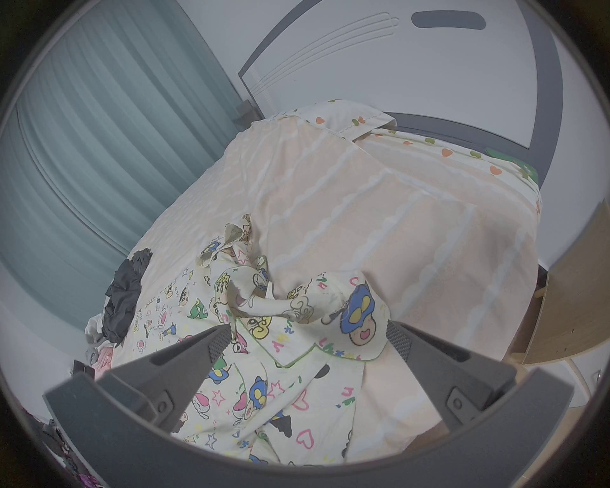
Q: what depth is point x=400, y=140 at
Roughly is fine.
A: about 13 in
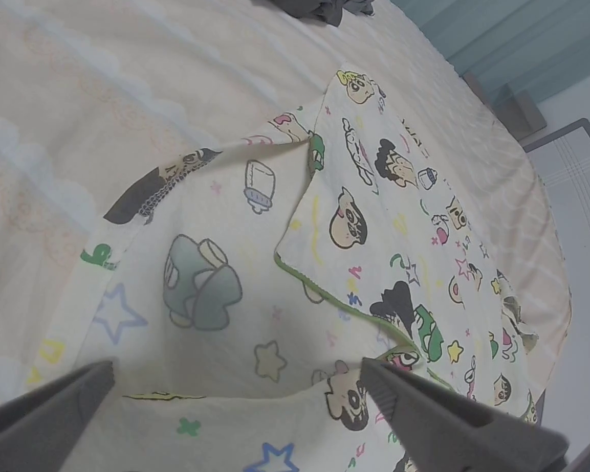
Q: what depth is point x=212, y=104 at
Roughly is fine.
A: about 6 in
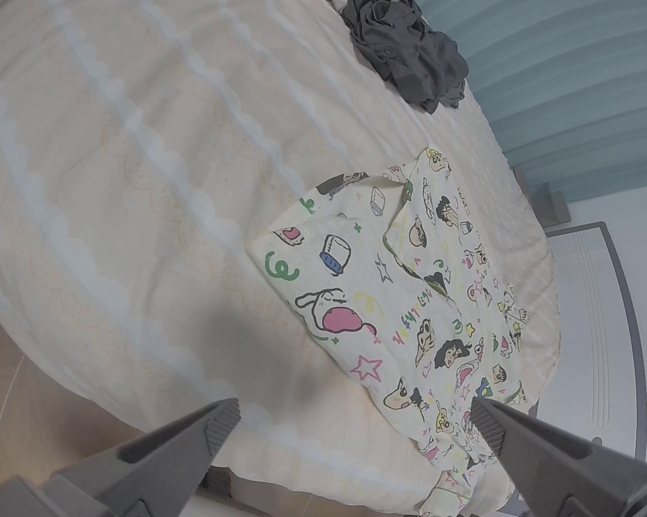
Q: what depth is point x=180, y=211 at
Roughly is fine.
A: about 6 in
